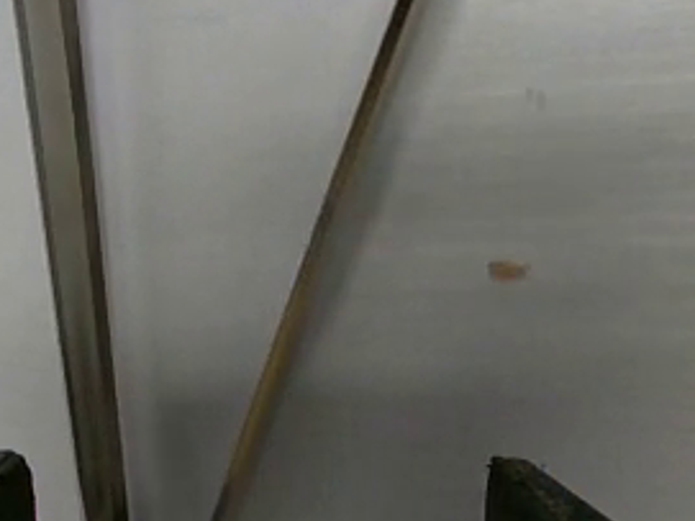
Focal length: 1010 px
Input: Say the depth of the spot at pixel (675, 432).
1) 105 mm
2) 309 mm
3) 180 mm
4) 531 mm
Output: 3) 180 mm
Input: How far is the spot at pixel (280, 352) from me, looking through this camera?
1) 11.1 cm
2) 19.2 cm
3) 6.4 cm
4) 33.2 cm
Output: 2) 19.2 cm
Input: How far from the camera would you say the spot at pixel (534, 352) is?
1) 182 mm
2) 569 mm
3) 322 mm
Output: 1) 182 mm
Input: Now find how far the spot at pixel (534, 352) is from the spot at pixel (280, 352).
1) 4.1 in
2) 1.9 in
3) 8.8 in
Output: 2) 1.9 in
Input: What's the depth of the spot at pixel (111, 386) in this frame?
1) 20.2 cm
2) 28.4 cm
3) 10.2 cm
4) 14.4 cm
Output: 1) 20.2 cm
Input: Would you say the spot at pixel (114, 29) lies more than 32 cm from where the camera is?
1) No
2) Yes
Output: 1) No
